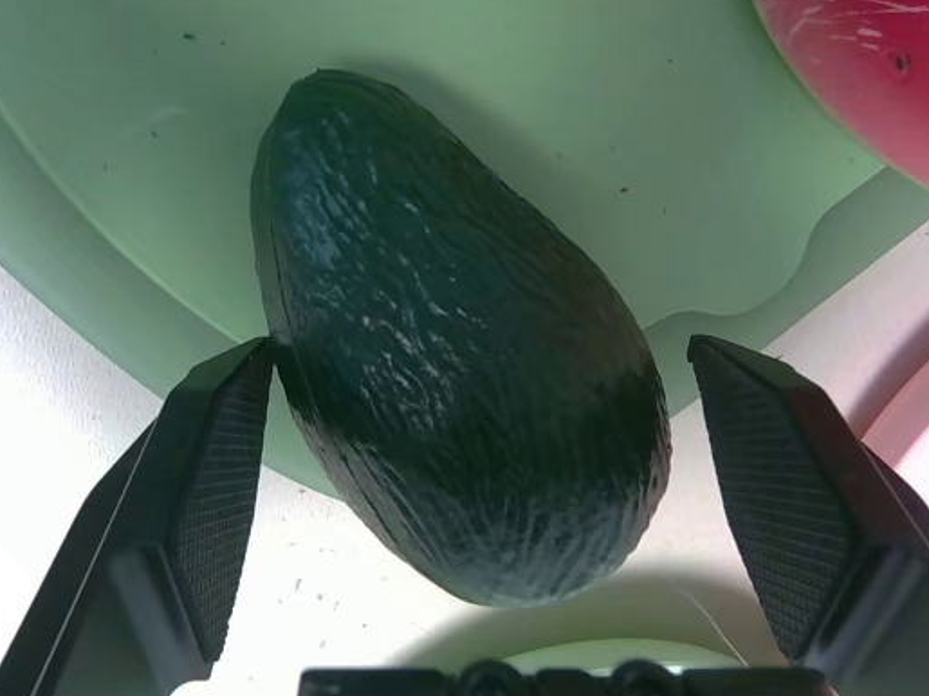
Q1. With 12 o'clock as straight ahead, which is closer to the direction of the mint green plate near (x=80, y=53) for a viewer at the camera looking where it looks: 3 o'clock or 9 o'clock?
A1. 9 o'clock

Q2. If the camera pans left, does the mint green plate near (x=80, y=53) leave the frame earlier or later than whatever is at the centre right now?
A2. later

